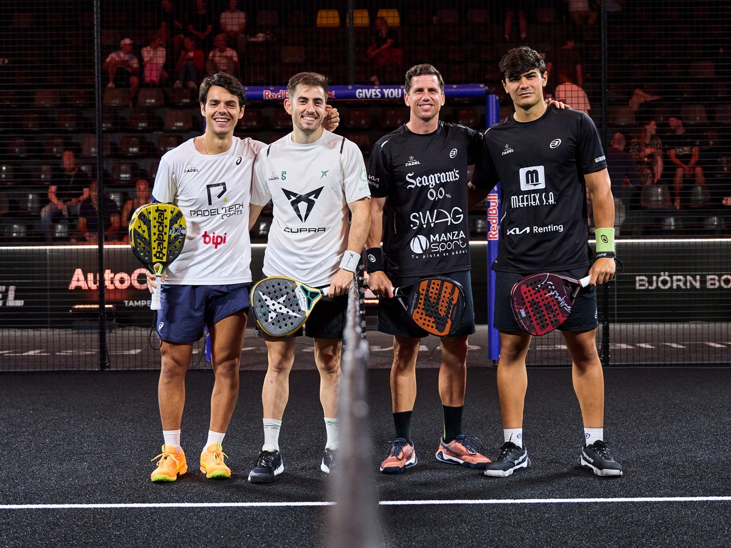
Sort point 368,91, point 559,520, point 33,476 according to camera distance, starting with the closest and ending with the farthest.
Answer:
point 559,520
point 33,476
point 368,91

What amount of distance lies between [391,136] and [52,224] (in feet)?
20.7

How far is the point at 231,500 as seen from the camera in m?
2.73

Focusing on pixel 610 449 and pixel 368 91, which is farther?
pixel 368 91

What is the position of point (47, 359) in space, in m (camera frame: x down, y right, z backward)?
(0.76, -2.82, -6.41)

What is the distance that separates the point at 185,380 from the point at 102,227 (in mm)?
1409

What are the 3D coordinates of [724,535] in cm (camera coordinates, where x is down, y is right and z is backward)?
(84, 115, -233)

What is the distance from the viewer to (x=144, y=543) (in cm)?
231

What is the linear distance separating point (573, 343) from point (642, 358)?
3399 millimetres

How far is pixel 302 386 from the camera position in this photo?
16.6 ft

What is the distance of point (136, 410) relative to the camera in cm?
436

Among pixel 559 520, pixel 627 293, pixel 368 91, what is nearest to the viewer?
pixel 559 520

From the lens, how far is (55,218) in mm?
8383

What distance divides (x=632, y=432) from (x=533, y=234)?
130 centimetres

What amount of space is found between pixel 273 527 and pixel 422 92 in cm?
189

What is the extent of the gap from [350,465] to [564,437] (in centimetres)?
191

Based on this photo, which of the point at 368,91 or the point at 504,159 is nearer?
the point at 504,159

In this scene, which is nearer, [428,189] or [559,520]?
[559,520]

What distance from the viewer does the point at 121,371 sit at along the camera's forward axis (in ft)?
18.9

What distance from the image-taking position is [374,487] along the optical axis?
9.38 feet

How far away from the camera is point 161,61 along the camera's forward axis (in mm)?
9465

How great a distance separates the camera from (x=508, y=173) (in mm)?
3143

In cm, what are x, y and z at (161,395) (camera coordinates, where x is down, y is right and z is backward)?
(53, -88, -313)
